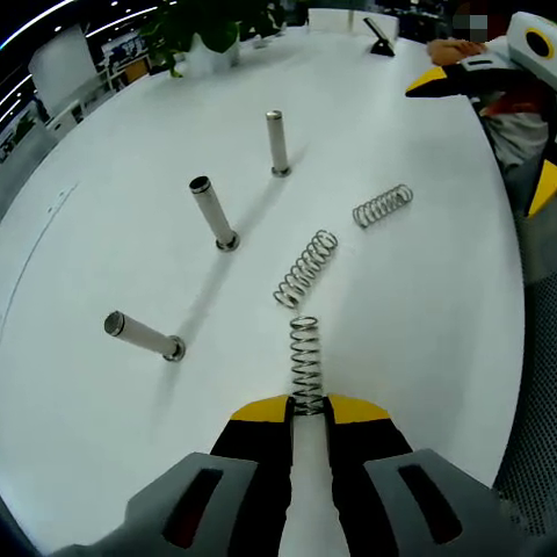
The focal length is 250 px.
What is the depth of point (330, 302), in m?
0.147
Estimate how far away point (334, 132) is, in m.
0.228
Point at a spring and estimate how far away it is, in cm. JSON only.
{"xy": [306, 357], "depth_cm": 13.3}
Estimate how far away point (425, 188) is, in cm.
18.9
